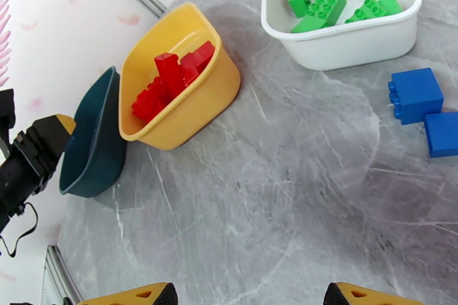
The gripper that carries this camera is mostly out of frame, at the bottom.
[INFO] jaw alignment to the blue brick at pixel (449, 138): Right 15 centimetres / up 4 centimetres.
[INFO] gripper-frame vertical shift to the blue lego at pixel (415, 95): Up 6 centimetres.
[INFO] fingertip distance (the dark teal dish at pixel (94, 154)): 32 centimetres.
[INFO] delta to the white dish at pixel (343, 45) (gripper frame): Right 8 centimetres / up 9 centimetres / forward 16 centimetres.
[INFO] the blue lego at pixel (415, 95) side relative to gripper (left/right): Right.
[INFO] the blue brick at pixel (449, 138) offset from the jaw tips along pointing direction: 8 centimetres.
[INFO] fingertip advance needed to reach the blue lego at pixel (415, 95): 10 centimetres.
